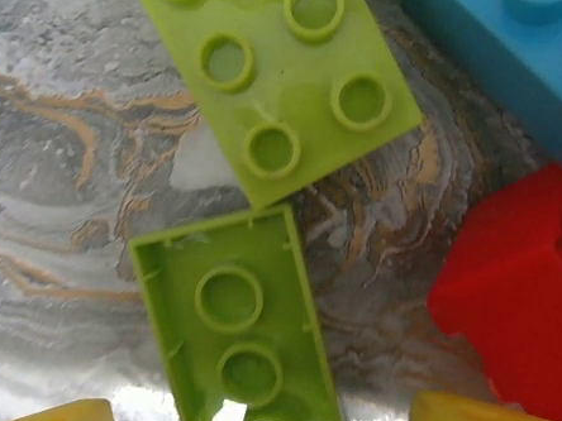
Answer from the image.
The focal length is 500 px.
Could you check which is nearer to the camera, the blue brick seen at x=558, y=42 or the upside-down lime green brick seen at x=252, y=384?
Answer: The blue brick, I think.
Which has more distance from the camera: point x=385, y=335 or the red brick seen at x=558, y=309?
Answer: That's point x=385, y=335.
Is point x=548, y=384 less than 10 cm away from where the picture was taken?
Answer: Yep
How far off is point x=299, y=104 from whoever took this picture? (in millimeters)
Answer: Point x=299, y=104 sits about 82 mm away.
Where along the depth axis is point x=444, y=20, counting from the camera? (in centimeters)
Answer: Depth: 8.5 cm.
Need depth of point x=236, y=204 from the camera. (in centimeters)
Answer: It's roughly 10.4 cm from the lens.
